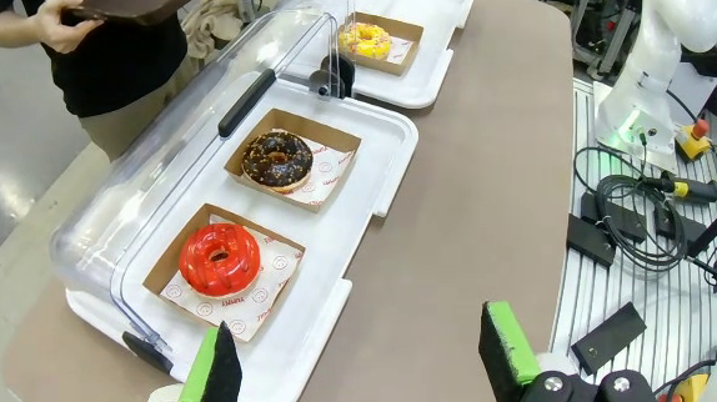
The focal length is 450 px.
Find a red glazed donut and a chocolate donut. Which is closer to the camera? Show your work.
Red glazed donut: pixel (219, 262), depth ~ 48.7 cm
Chocolate donut: pixel (276, 160), depth ~ 58.9 cm
Comparison: 48.7 < 58.9
Closer to the camera: red glazed donut
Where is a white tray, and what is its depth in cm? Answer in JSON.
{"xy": [282, 353], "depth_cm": 45.6}
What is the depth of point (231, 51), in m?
0.487
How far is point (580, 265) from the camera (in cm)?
68.3
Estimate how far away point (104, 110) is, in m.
0.864
